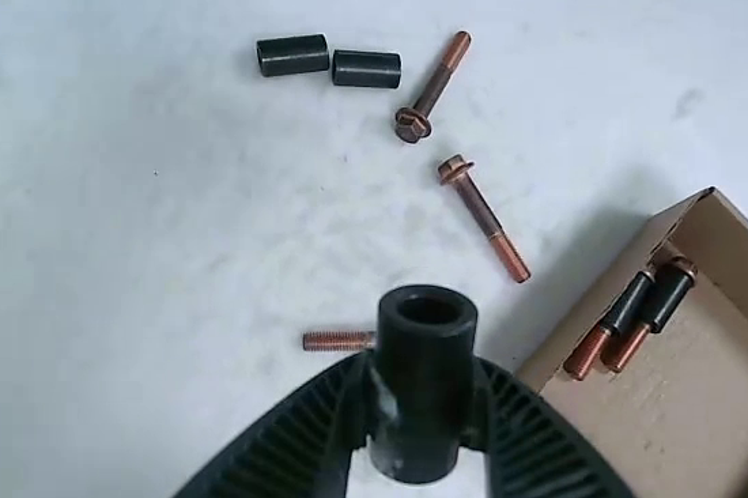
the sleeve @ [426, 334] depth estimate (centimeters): 11
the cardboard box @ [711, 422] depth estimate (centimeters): 33
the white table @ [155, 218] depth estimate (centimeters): 28
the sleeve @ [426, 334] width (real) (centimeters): 2
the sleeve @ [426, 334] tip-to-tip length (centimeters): 4
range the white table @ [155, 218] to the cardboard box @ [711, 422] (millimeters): 299
